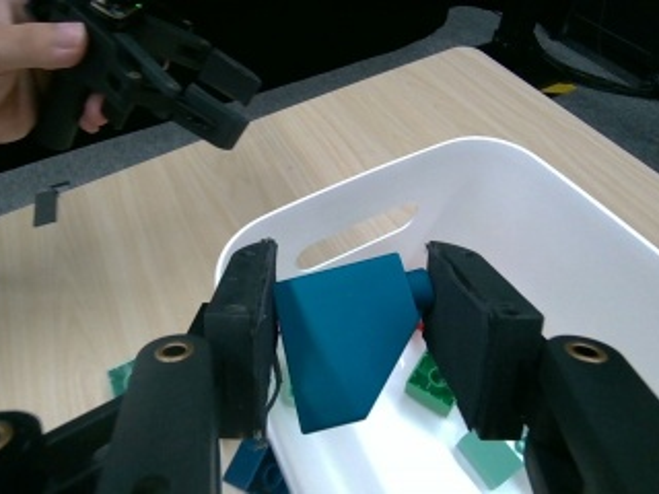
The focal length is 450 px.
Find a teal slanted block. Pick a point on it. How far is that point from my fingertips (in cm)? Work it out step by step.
Where the fingertips would meet: pixel (347, 273), depth: about 11.2 cm
Teal slanted block: pixel (344, 334), depth: about 8.9 cm
Forward = object depth - fingertip depth = 8.9 - 11.2 = -2.3 cm
Right of the fingertips: about -0.2 cm
Down from the fingertips: about 1.1 cm
Total distance = sqrt(forward^2 + right^2 + down^2) = sqrt((-2.3)^2 + (-0.2)^2 + 1.1^2) = 2.6 cm
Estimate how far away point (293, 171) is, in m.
0.450
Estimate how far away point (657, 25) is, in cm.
137.8
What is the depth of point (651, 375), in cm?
22.1
